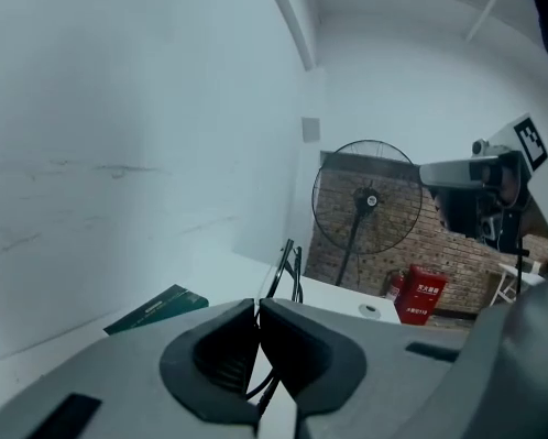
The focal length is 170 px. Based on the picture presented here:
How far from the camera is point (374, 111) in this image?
116.9cm

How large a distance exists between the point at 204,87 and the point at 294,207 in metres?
1.246

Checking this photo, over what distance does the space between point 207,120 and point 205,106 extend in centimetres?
4.0

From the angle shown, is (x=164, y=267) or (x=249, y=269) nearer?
(x=164, y=267)

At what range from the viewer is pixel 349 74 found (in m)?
1.168

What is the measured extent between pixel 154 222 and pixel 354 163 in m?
1.636

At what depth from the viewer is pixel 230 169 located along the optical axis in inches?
21.30

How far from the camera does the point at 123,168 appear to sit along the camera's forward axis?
225 millimetres

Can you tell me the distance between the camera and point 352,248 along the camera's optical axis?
1.254 meters

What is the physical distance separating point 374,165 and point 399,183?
0.287m

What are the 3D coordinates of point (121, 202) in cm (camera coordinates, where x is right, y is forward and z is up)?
(-28.3, 23.5, 3.1)

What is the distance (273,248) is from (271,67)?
108.5cm

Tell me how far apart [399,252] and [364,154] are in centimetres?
98.8

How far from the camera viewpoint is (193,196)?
409 millimetres

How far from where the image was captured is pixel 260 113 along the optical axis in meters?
0.646

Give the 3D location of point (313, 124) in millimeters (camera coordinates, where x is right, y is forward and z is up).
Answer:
(338, 1269, 784)

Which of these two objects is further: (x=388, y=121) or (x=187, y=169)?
(x=388, y=121)

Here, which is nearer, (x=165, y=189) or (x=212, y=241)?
(x=165, y=189)

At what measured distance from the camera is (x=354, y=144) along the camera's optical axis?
1.257 metres

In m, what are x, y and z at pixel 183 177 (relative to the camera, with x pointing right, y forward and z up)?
(-0.222, 0.364, 0.104)

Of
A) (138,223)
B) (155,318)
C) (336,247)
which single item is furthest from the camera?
(336,247)

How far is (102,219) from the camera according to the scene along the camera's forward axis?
205mm

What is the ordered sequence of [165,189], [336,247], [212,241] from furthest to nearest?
[336,247]
[212,241]
[165,189]
